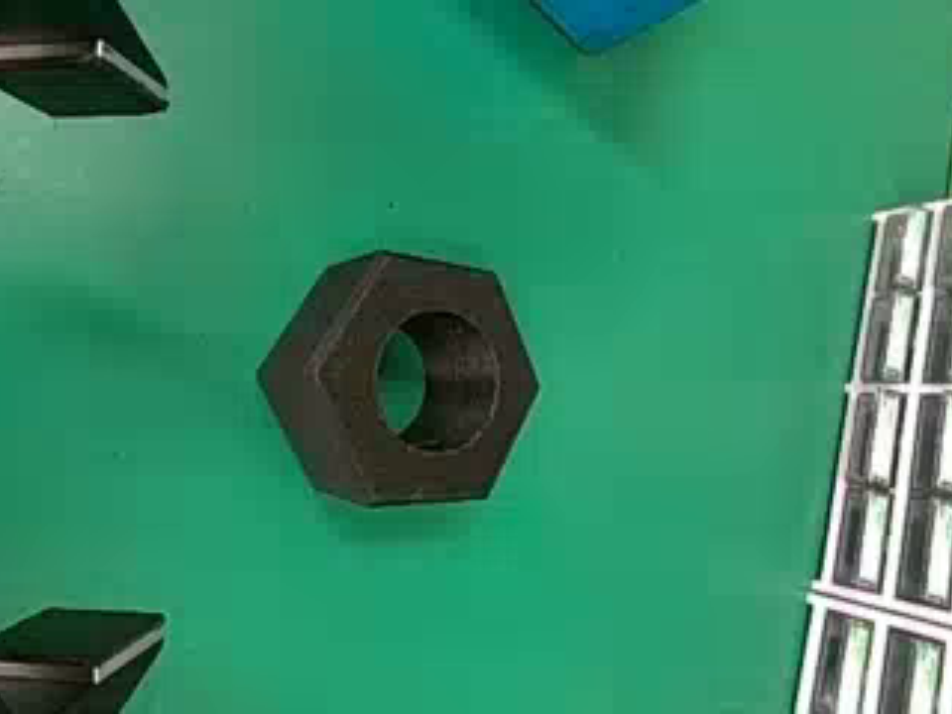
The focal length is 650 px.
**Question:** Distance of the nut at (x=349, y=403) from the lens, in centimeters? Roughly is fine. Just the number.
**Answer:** 20

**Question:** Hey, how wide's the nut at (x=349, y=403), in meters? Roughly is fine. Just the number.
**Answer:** 0.10

